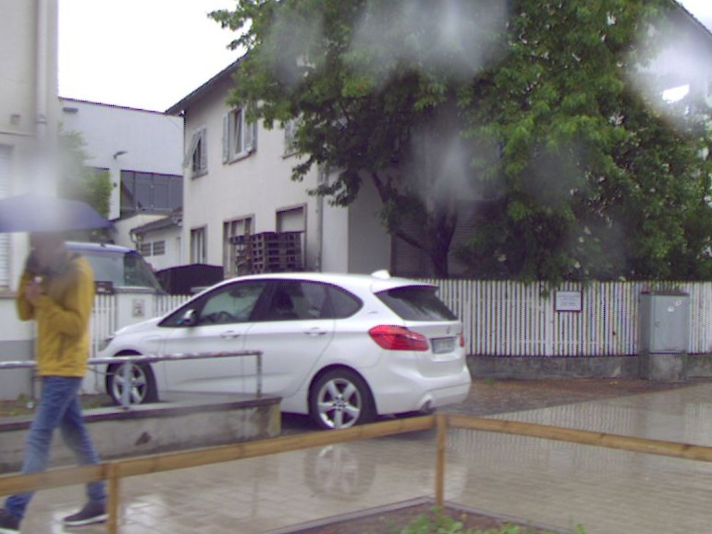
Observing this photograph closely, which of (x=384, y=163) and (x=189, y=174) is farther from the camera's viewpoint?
(x=189, y=174)

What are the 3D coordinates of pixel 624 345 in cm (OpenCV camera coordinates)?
(445, 125, 1671)

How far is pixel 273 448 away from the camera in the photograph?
855 centimetres

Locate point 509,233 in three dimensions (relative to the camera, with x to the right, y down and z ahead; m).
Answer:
(2.47, -0.52, 16.21)

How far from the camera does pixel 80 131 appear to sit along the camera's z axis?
49.5 meters

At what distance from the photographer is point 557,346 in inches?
647

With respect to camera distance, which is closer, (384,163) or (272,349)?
(272,349)

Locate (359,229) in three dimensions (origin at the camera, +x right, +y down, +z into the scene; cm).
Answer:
(6, -70, 1912)

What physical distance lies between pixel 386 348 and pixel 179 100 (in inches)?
846

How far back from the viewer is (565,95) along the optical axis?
14.3 m

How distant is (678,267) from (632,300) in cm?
326

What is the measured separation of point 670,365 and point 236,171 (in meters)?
13.2

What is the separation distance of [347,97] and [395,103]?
2.92 ft

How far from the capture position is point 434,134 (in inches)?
712

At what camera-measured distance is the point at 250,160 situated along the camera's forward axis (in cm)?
2486

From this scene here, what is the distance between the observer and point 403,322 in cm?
937

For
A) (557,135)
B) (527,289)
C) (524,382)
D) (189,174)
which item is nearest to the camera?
(557,135)

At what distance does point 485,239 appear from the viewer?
52.9 feet

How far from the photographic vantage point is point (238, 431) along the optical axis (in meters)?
8.69

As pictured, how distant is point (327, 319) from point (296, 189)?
12.3 meters

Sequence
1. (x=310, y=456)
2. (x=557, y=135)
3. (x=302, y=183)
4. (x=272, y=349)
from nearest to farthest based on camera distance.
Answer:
(x=310, y=456)
(x=272, y=349)
(x=557, y=135)
(x=302, y=183)

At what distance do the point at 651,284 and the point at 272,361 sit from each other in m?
9.07

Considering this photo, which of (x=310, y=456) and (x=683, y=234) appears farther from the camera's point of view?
(x=683, y=234)
